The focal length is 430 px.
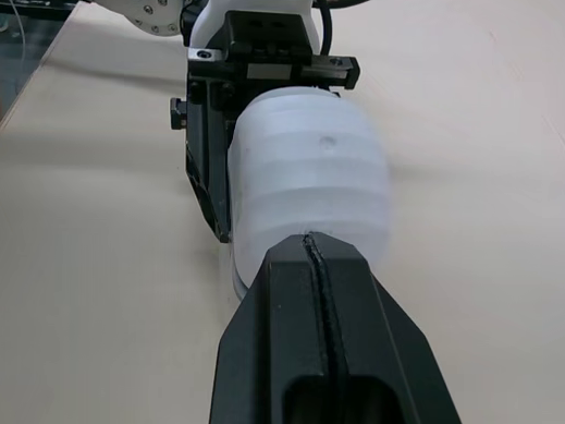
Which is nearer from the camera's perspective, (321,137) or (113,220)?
(321,137)

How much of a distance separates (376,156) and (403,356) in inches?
2.71

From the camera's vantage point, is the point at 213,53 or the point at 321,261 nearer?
the point at 321,261

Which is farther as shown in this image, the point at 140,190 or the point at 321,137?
the point at 140,190

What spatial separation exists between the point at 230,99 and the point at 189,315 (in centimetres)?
9.4

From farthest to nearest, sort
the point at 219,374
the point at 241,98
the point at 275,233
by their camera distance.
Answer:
the point at 241,98
the point at 275,233
the point at 219,374

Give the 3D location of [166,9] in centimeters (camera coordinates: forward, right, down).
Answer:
(25.3, -7.0, -12.2)

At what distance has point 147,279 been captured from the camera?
0.635 feet

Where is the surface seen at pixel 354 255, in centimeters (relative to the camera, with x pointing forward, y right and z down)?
(7.8, 1.3, 0.8)

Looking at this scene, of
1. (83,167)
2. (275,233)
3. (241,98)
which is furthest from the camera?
(83,167)

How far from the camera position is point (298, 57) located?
0.573 feet

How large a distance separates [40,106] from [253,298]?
26.3cm

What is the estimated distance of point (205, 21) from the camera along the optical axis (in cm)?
18.7

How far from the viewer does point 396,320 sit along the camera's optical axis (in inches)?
2.66

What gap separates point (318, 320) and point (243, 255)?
0.053 metres

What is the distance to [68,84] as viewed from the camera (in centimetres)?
28.8

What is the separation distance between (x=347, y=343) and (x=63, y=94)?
0.940 ft

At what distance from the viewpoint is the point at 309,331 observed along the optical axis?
0.062 meters

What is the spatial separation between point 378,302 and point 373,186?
53 millimetres

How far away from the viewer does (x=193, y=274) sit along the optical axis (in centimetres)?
19.9

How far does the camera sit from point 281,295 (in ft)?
0.220

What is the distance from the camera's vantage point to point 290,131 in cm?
11.8

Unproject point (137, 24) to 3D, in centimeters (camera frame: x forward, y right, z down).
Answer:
(26.8, -9.2, -12.0)
